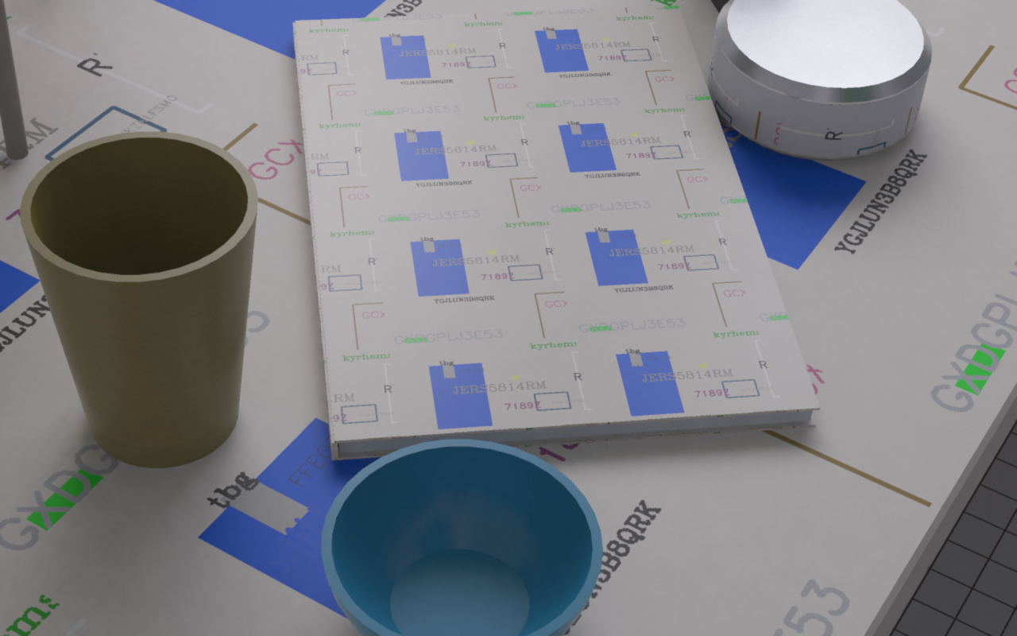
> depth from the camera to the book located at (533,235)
around 68.4 cm
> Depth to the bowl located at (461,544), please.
around 58.3 cm
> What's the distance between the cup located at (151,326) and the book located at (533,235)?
around 17.6 cm
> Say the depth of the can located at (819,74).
around 72.0 cm
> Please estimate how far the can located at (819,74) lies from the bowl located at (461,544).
around 25.0 cm
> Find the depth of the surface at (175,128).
around 73.5 cm
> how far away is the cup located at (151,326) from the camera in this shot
around 55.4 cm
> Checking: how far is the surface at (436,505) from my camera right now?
around 58.3 cm
